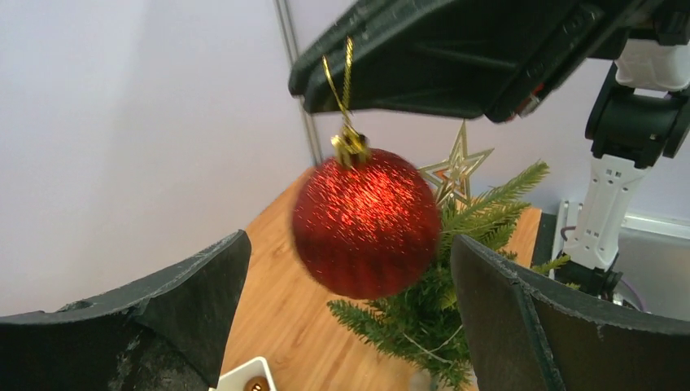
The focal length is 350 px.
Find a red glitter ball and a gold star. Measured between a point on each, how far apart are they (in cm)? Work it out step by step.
Red glitter ball: at (365, 213), depth ≈ 10.9 cm
Gold star: at (449, 173), depth ≈ 31.0 cm
Difference across the image ≈ 8.7 cm
Depth difference = 31.0 − 10.9 = 20.1 cm
Distance = √(difference across the image² + depth difference²) = √(8.7² + 20.1²) = 21.9 cm
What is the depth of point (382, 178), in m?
0.113
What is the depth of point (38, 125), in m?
0.547
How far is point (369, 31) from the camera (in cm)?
10.1
